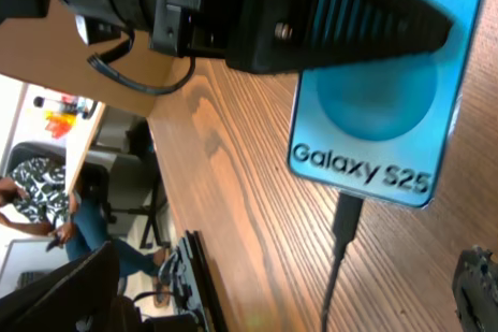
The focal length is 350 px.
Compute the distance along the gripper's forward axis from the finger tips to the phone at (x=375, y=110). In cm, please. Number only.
7.2
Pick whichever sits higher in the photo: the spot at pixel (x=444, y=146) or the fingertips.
The spot at pixel (x=444, y=146)
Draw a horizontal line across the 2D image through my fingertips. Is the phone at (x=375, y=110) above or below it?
Above
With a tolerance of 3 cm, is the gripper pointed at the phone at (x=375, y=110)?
No
